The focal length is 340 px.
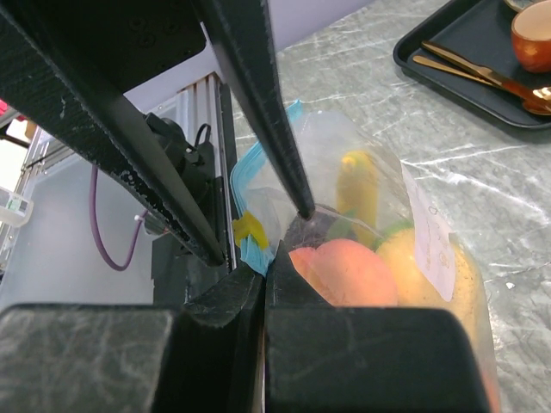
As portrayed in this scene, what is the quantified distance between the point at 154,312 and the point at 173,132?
42.4 cm

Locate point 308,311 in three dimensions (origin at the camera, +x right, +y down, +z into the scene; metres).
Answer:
(0.003, 0.011, 0.034)

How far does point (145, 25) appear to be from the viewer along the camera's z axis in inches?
4.36

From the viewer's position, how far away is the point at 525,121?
35.9 centimetres

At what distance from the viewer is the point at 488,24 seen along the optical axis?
45.0 centimetres

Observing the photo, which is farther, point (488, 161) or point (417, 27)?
point (417, 27)

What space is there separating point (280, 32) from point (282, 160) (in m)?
0.61

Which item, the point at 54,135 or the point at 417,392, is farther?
the point at 54,135

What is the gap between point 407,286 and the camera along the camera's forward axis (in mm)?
185

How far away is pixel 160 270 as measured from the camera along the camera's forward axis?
1.573ft

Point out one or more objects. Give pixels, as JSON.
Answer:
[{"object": "light fake food", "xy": [344, 268]}]

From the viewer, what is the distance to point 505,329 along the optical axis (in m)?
0.28

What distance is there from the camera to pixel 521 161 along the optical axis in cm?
34.4

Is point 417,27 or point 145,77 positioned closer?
point 145,77

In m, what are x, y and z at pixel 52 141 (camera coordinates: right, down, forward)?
(-0.606, -0.167, 0.884)

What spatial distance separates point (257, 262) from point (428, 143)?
356 mm

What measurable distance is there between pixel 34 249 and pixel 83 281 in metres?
0.20

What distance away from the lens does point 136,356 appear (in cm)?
3.1
